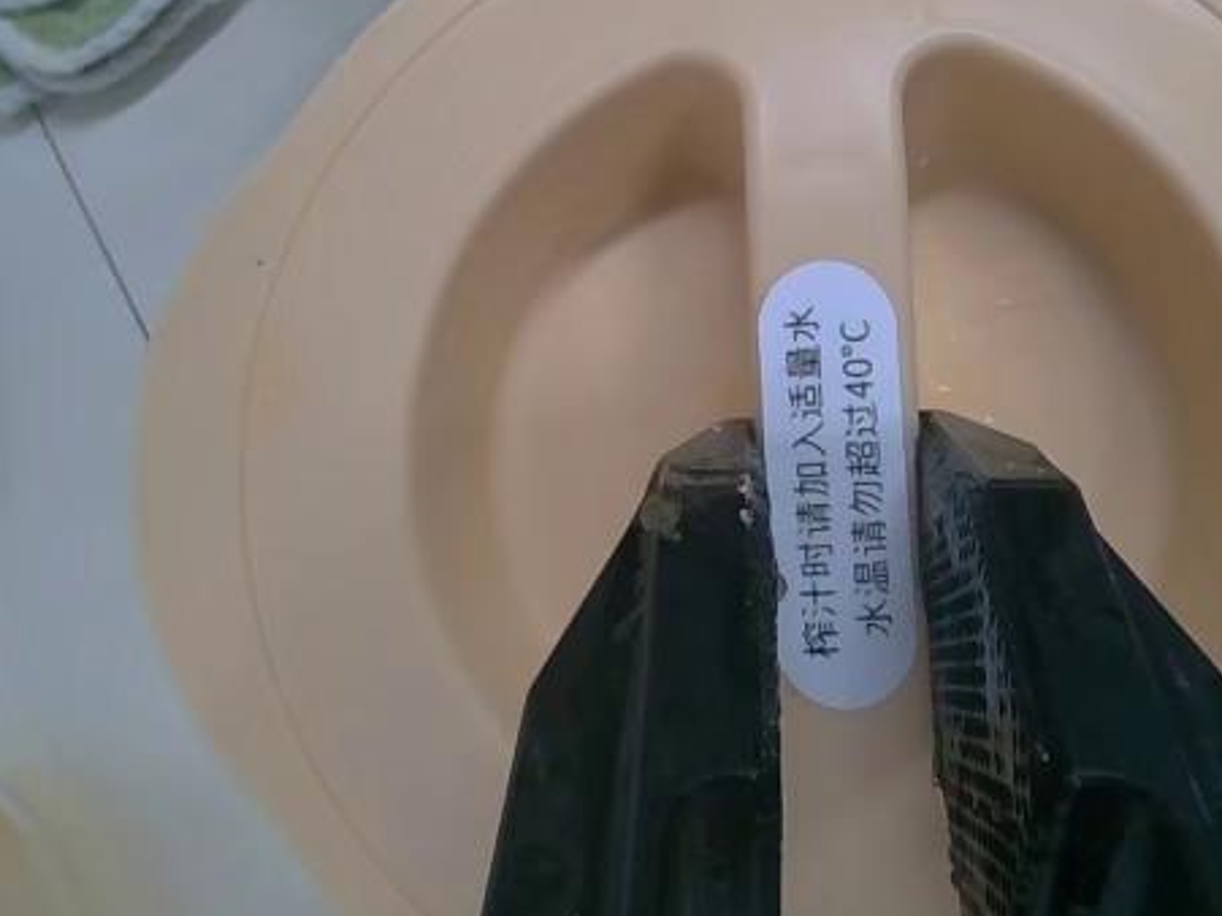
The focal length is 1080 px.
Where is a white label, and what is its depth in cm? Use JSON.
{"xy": [827, 321], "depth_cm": 10.1}
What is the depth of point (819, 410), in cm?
9.9
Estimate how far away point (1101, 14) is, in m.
0.112
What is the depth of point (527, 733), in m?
0.065
